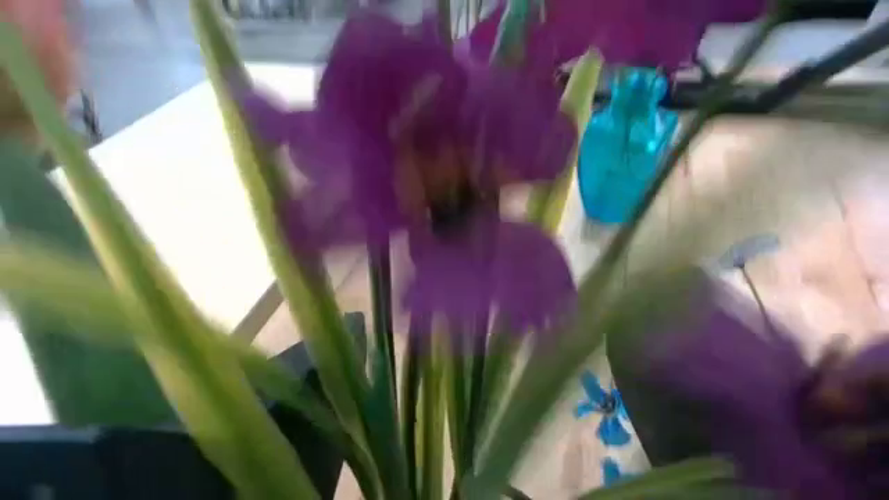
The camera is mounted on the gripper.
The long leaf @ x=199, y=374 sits 3 in from the gripper's fingertips.
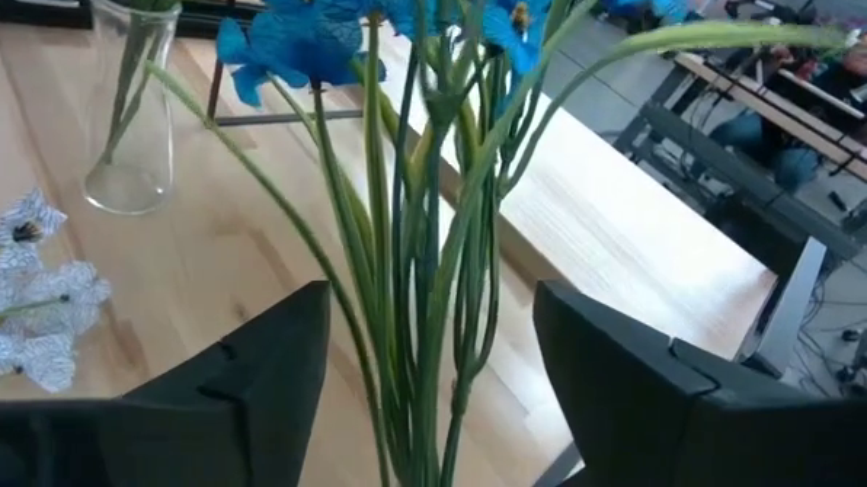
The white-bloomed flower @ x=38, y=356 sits 8 in from the gripper's fingertips.
